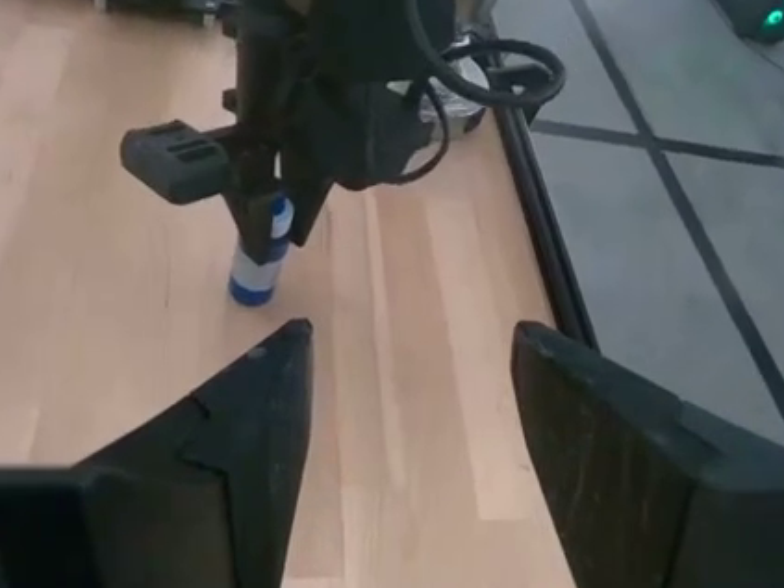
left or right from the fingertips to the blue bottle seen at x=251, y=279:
Left.
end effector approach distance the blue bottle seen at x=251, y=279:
28.7 centimetres.
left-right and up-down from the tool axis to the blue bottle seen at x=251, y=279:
7.9 centimetres to the left / 10.2 centimetres down.
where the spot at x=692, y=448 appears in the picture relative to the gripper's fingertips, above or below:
Below.
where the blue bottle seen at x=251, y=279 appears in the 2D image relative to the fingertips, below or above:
Above.
